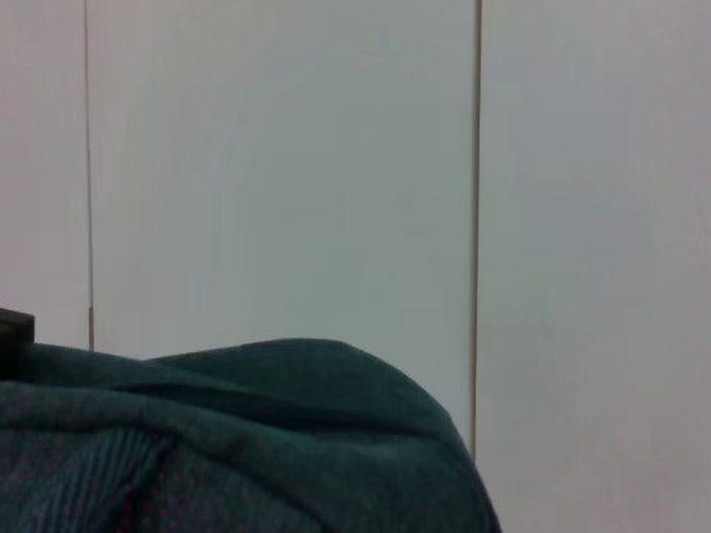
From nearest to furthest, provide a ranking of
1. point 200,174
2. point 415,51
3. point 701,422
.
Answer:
point 701,422 < point 415,51 < point 200,174

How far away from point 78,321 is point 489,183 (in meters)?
0.418

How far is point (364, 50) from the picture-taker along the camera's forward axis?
0.502 m

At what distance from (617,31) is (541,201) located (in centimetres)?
10.0

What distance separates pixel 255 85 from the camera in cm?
55.8

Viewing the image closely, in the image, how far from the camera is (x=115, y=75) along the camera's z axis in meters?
0.646

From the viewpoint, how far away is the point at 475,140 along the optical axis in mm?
462

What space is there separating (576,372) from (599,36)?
7.35 inches

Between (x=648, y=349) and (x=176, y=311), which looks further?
(x=176, y=311)

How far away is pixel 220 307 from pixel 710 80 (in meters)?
0.367

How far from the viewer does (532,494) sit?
1.481 feet

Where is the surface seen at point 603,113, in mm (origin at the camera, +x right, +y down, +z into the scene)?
(136, -84, 422)

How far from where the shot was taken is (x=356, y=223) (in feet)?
1.680

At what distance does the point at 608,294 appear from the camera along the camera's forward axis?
1.395 feet

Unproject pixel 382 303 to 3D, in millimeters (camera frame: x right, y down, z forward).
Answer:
(18, 24, 503)

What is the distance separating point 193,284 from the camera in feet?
1.989

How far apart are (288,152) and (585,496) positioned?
0.966 feet

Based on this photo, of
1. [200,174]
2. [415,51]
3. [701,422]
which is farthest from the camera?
[200,174]

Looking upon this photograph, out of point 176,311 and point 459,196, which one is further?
point 176,311

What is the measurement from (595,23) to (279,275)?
26.7 centimetres

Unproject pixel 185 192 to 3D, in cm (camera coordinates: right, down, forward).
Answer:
(-13.4, -5.8, 60.7)

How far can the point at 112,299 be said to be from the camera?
2.194 ft

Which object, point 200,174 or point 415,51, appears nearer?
point 415,51
